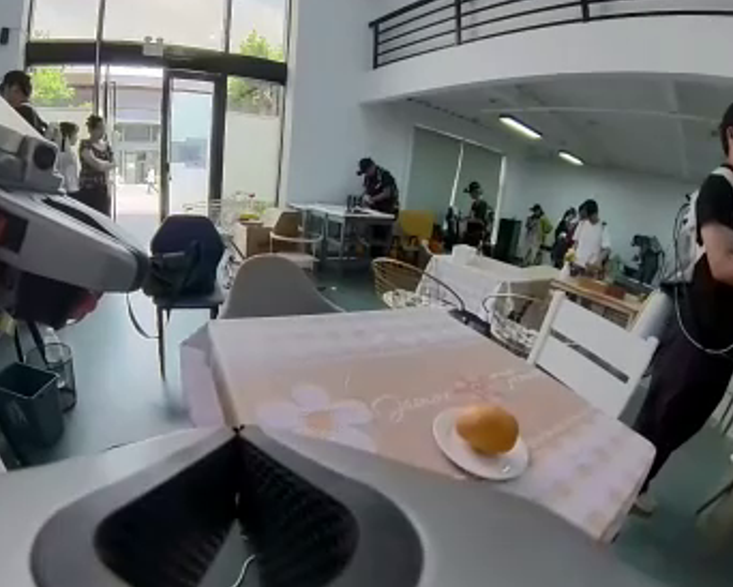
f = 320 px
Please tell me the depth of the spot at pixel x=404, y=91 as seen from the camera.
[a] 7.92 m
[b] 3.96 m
[b] 3.96 m
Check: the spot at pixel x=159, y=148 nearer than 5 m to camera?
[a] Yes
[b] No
[a] Yes
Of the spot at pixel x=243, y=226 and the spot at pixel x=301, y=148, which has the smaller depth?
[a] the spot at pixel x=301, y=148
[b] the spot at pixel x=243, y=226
[b] the spot at pixel x=243, y=226
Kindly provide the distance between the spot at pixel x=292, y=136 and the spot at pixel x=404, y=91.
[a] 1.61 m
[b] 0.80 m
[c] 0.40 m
[a] 1.61 m
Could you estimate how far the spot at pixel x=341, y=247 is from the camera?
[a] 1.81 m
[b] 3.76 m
[b] 3.76 m
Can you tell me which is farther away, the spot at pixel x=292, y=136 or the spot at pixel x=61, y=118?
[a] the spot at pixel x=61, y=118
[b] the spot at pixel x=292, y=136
[b] the spot at pixel x=292, y=136
